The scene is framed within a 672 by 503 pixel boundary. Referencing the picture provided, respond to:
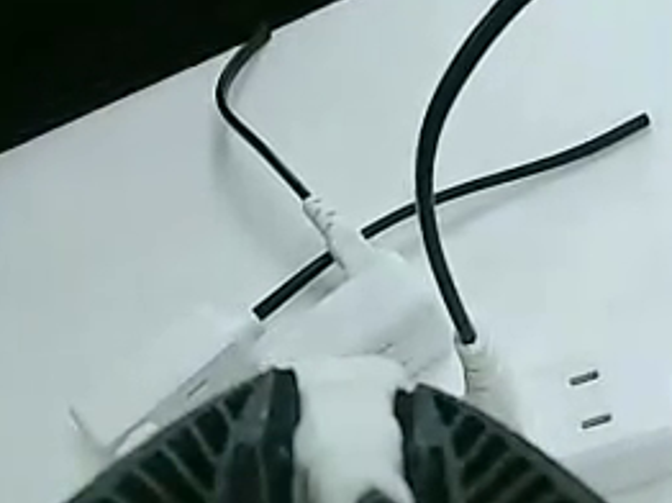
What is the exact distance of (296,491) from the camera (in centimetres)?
12.3

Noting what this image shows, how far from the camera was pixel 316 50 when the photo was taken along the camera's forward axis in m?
0.416

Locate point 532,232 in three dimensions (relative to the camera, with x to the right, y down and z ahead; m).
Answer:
(0.056, -0.005, 0.327)

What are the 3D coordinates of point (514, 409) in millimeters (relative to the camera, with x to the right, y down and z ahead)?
(42, 37, 270)

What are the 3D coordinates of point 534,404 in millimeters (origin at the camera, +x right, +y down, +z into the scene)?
(47, 36, 272)

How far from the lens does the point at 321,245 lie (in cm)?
35.8

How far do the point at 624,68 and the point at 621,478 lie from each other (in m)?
0.138

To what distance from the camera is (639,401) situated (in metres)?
0.261

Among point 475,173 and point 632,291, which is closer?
point 632,291

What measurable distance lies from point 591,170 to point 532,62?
52mm

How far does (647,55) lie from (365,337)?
5.19 inches

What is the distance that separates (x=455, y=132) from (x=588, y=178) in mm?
51

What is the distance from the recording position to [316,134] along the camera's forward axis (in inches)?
15.33

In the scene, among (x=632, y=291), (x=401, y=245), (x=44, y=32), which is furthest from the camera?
(x=44, y=32)

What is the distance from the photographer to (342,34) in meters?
0.415

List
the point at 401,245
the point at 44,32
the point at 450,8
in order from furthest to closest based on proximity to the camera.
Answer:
the point at 44,32
the point at 450,8
the point at 401,245

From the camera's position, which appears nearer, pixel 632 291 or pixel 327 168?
pixel 632 291

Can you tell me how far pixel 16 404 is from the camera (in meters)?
0.374

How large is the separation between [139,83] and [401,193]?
351mm

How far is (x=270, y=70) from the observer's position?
0.420 meters

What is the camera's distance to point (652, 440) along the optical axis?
10.14 inches

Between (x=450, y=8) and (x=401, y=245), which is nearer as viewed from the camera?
(x=401, y=245)

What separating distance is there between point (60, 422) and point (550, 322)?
155 mm
